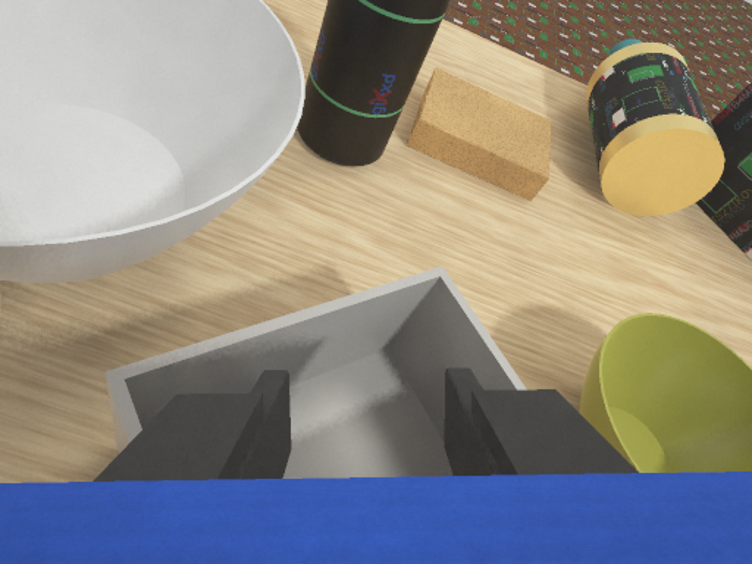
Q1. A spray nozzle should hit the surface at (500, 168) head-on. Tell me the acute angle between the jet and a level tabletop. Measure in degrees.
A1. 0

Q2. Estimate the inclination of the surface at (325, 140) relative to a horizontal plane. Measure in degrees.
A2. 90

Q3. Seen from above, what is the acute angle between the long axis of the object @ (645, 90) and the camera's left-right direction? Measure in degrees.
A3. 81

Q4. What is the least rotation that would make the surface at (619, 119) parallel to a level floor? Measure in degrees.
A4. 75

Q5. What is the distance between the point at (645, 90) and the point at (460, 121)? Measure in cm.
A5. 13

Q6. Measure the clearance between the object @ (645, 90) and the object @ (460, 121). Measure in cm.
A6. 3

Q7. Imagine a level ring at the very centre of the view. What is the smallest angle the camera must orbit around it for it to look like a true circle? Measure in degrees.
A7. 40

